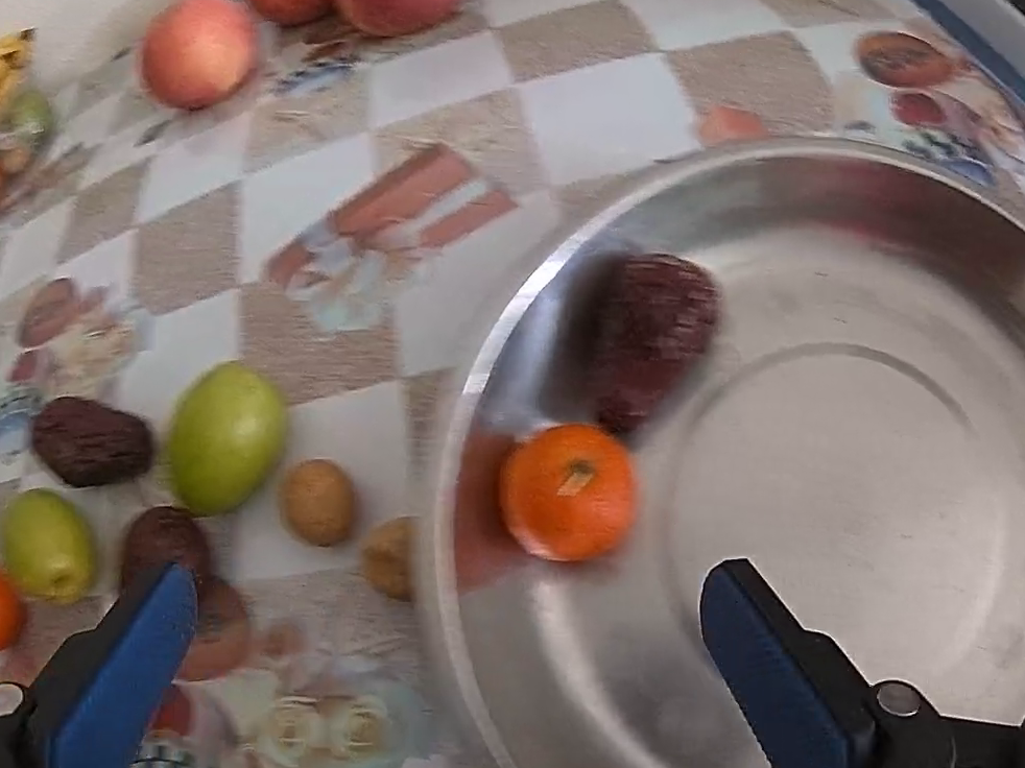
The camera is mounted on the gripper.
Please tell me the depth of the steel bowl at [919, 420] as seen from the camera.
6.2 in

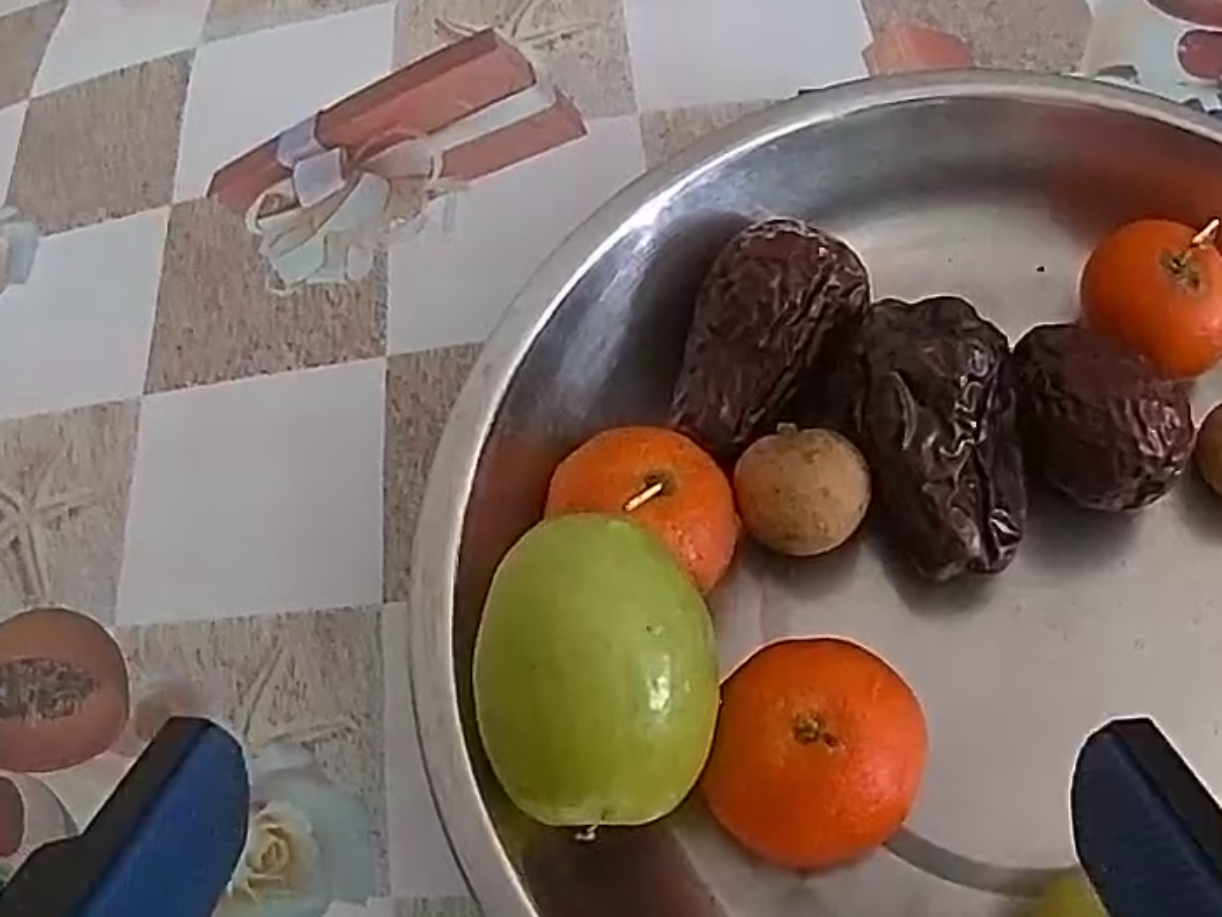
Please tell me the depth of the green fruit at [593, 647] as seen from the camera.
6.0 in

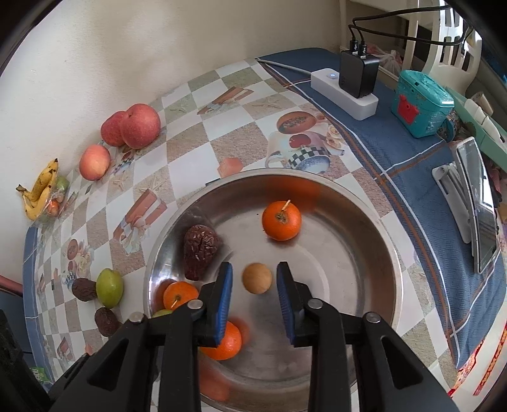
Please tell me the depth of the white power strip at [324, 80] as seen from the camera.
9.0 in

